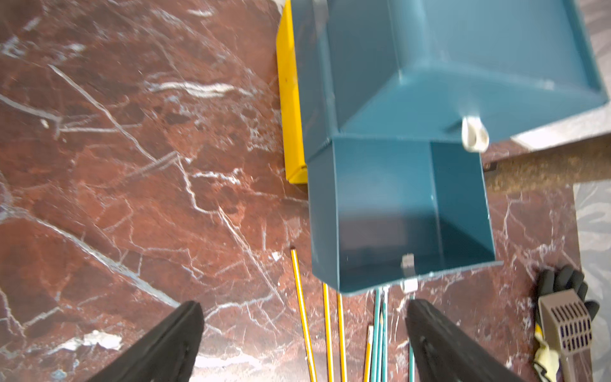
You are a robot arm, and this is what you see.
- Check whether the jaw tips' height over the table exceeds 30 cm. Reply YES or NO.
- NO.
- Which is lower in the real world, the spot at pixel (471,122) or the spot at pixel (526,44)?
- It's the spot at pixel (471,122).
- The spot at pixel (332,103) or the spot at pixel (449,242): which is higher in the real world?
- The spot at pixel (332,103) is higher.
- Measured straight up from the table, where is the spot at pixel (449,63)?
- Its height is 22.4 cm.
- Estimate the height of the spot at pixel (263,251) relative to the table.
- It's 0.0 cm up.
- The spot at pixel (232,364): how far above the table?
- Its height is 0.0 cm.
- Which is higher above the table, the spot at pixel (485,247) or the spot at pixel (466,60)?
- The spot at pixel (466,60) is higher.
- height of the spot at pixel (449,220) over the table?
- Its height is 9.3 cm.
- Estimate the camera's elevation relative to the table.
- It's 28.5 cm up.
